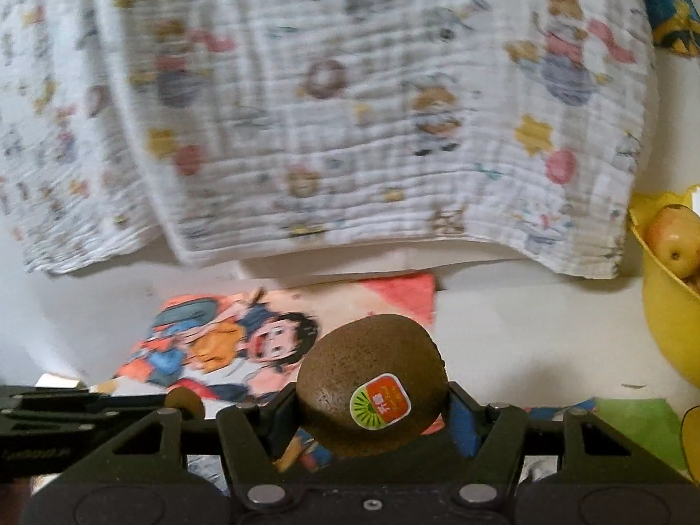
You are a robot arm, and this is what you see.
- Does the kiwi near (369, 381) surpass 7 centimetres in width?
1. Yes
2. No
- 2.
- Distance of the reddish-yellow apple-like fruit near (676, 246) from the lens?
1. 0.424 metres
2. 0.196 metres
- 2.
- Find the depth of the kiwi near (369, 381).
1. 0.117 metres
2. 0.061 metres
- 1.
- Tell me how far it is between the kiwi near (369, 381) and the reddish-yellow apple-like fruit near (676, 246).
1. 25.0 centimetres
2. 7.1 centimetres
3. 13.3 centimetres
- 1.
